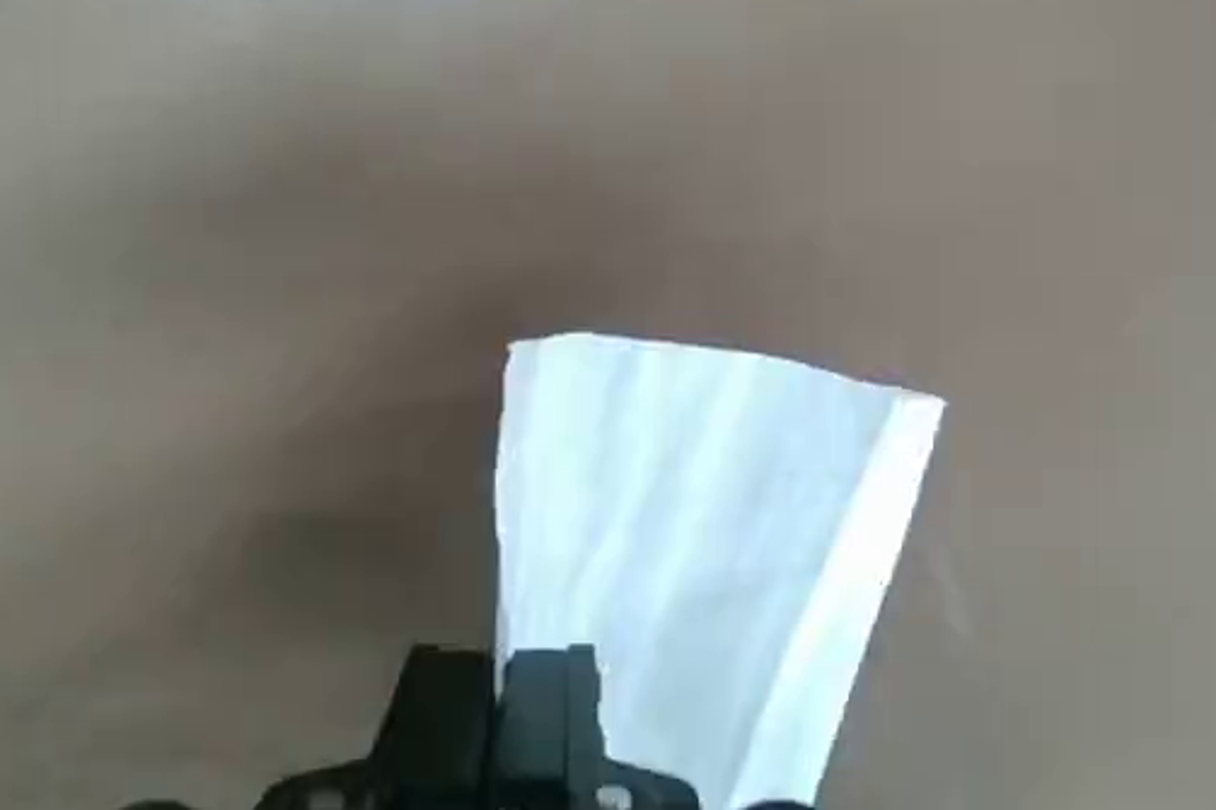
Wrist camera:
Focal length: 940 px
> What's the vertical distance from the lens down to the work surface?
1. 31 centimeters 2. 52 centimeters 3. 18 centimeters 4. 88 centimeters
3
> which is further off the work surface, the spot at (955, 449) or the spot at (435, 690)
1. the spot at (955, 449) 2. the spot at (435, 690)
2
